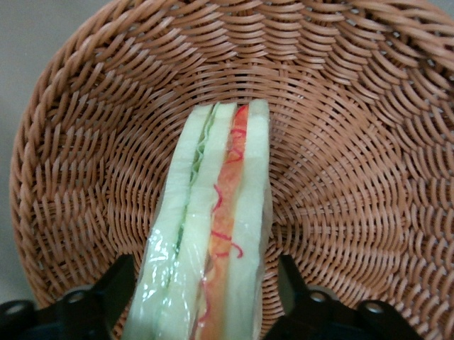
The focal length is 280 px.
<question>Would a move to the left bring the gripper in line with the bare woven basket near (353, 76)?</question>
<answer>No.</answer>
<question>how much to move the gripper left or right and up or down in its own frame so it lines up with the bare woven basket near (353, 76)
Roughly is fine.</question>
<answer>8 cm right, then 11 cm up.</answer>
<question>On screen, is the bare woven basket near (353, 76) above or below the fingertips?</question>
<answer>Above.</answer>
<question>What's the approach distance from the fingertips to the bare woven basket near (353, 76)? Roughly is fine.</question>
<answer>1 cm.</answer>
